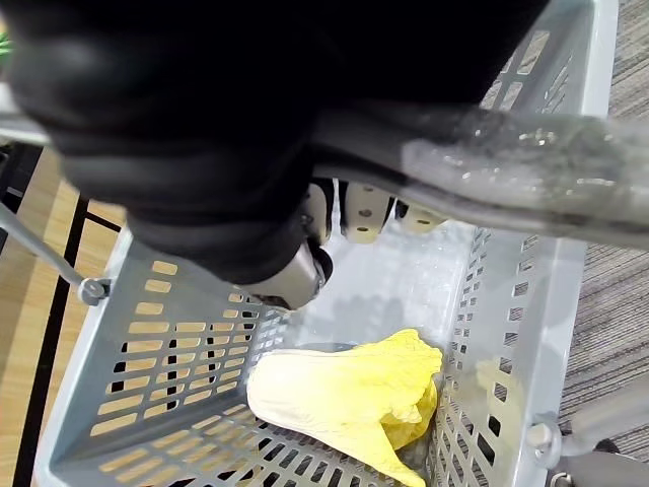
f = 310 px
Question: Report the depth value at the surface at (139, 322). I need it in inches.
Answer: 9.3 in

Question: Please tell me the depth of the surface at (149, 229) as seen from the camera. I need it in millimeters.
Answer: 60 mm

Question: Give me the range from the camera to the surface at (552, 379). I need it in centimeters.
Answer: 12.0 cm

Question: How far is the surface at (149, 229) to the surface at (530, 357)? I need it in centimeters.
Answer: 14.9 cm

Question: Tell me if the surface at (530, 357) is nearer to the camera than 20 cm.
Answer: yes

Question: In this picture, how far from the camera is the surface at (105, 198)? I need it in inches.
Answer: 2.2 in

